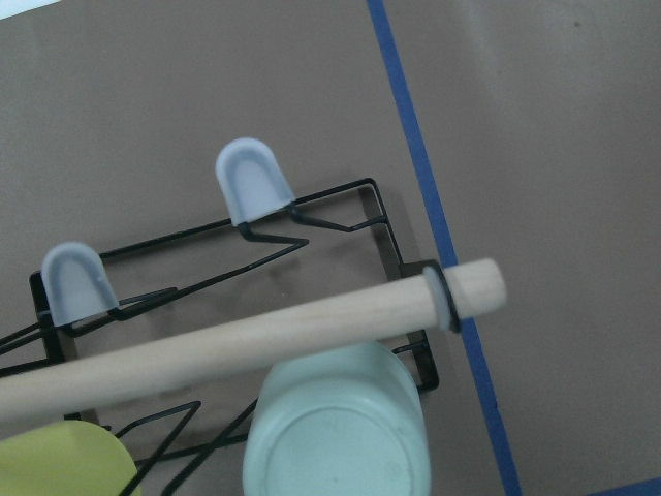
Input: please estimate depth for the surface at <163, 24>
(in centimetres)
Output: Around 32.7 centimeters.
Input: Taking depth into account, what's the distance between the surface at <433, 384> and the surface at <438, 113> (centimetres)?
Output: Around 17.2 centimeters.
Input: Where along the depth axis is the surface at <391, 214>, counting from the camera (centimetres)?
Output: Around 30.7 centimeters.
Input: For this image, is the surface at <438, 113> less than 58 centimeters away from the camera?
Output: Yes.
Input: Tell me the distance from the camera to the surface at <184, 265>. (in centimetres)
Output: Around 31.6 centimeters.
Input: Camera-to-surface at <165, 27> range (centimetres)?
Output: Around 32.7 centimeters.
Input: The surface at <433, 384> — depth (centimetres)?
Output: Around 29.4 centimeters.
